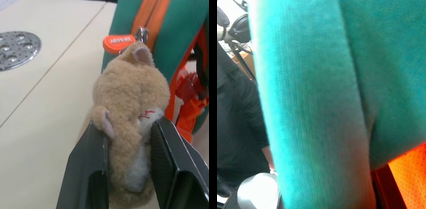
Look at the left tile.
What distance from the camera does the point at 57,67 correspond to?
43.2cm

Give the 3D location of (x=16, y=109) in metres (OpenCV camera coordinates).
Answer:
(-0.182, 0.010, 0.353)

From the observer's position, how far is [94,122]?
0.072 meters

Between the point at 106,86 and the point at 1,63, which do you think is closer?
the point at 106,86

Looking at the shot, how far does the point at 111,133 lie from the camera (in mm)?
71

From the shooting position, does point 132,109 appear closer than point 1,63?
Yes

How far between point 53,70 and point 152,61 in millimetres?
368

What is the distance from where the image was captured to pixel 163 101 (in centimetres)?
8.4

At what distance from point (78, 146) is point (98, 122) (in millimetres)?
12

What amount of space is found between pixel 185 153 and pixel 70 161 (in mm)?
42

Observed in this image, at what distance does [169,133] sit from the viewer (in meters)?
0.070

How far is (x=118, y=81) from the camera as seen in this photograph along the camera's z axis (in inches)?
3.27

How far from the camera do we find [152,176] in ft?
0.239

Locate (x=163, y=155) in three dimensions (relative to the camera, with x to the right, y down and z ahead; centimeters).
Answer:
(2.2, 1.9, 6.4)

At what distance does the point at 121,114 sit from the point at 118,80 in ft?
0.058

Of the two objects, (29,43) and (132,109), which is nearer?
(132,109)

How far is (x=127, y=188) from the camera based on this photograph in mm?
71

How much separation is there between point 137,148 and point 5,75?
1.424 ft

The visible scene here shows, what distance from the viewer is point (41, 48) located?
0.482 meters

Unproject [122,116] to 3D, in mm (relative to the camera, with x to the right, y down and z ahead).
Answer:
(8, 5, 77)

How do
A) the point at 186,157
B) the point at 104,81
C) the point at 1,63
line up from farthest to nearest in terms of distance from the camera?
the point at 1,63, the point at 104,81, the point at 186,157

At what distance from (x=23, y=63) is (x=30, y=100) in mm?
133

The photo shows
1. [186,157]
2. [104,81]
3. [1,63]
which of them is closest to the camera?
[186,157]
